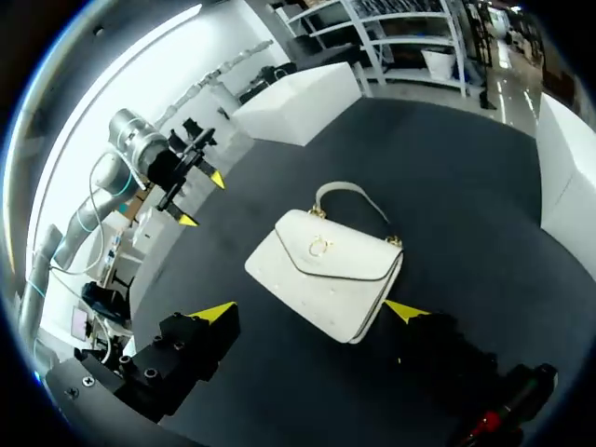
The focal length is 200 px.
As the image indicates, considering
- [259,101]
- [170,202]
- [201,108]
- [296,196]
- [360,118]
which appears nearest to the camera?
[170,202]

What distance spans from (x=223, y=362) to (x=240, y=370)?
47 millimetres

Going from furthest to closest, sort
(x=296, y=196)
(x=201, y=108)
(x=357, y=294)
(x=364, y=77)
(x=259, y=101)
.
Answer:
(x=201, y=108) > (x=364, y=77) > (x=259, y=101) > (x=296, y=196) > (x=357, y=294)

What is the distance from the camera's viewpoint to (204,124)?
2.177 m

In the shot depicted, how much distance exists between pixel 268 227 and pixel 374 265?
0.841ft

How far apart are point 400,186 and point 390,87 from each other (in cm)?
258.3

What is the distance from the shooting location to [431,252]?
24.0cm

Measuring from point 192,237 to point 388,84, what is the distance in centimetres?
288.5

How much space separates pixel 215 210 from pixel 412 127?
600mm

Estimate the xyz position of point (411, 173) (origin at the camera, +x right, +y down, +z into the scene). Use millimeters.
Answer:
(191, -107, 320)

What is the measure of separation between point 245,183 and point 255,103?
11.67 inches

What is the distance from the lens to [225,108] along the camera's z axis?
1.611 metres

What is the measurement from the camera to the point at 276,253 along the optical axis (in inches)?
11.32

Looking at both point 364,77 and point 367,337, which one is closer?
point 367,337

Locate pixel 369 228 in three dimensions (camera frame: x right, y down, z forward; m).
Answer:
(0.097, -0.004, 0.306)

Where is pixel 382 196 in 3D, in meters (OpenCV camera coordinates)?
(0.130, -0.061, 0.326)

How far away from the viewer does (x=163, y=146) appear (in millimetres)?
266

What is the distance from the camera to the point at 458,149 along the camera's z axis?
293mm

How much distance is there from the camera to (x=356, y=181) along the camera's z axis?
0.370 metres

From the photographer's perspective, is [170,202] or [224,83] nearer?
[170,202]

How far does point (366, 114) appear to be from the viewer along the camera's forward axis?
1.588ft

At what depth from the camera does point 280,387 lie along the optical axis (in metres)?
0.226

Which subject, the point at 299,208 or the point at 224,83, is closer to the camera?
the point at 299,208
